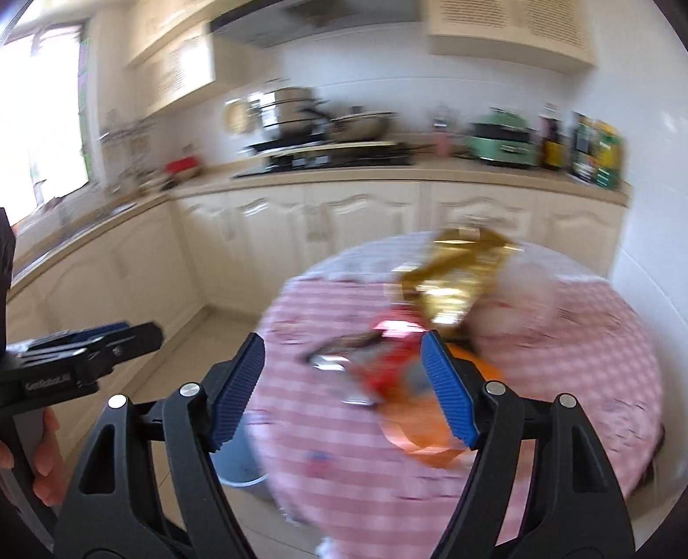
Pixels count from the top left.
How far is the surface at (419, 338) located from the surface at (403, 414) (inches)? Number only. 2.5
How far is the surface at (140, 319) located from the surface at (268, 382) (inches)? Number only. 47.4
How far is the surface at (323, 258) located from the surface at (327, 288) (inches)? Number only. 26.1
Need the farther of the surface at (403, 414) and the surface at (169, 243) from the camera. surface at (169, 243)
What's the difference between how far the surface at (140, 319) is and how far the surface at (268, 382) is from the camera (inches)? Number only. 30.9
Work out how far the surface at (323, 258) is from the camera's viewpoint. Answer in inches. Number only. 41.5
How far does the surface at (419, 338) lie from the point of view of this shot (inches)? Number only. 8.3
